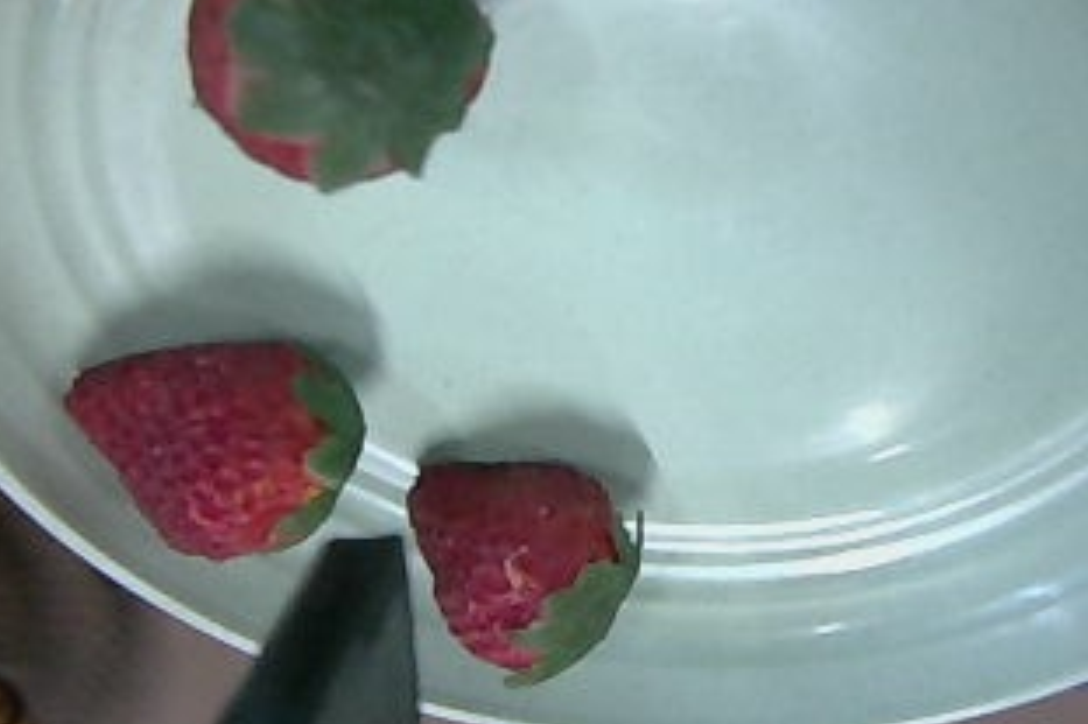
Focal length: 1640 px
<question>The plate at (970,183) stays put; if you carried the red strawberry at (232,442) there, would you move it right or left across the image?</question>
<answer>Right</answer>
<question>vertically in the picture, does the plate at (970,183) go down or up to reach the red strawberry at (232,442)?</question>
<answer>Down</answer>
<question>Is the red strawberry at (232,442) narrow enough for the fingers, given they open to 2.7 in? True or false?</question>
<answer>True</answer>
